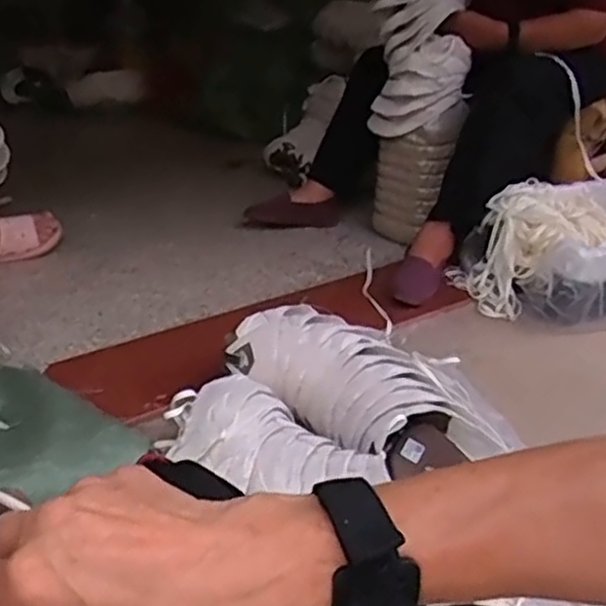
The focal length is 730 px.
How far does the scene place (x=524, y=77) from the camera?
1421mm

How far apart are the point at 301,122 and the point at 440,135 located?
0.627 metres

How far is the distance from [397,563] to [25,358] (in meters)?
1.049

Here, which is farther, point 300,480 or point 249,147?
point 249,147

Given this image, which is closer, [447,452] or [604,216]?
[447,452]

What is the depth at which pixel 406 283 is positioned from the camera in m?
1.412

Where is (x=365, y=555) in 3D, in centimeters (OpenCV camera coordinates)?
(2.4, 9.6, 28.2)

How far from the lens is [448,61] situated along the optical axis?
1.455m

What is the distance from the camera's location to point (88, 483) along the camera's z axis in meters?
0.312

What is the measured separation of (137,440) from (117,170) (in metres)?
1.495

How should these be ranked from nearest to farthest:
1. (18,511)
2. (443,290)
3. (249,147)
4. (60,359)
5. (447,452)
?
(18,511) < (447,452) < (60,359) < (443,290) < (249,147)

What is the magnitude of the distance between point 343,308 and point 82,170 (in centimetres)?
124.4

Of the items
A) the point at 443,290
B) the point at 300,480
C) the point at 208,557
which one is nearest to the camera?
the point at 208,557

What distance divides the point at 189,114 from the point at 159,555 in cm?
227.9

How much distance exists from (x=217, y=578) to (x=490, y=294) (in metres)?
1.228

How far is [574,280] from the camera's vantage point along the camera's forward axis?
4.333 ft

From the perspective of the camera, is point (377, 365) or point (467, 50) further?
point (467, 50)

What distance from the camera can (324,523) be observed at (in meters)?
0.303

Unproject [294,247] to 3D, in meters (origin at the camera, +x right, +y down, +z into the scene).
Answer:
(-0.019, -0.124, 1.635)

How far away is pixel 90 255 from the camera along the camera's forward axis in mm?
1568

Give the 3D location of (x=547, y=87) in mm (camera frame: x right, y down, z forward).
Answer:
(485, -429, 1427)

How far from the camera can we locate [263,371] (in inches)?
41.10

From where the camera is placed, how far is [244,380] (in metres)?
1.001
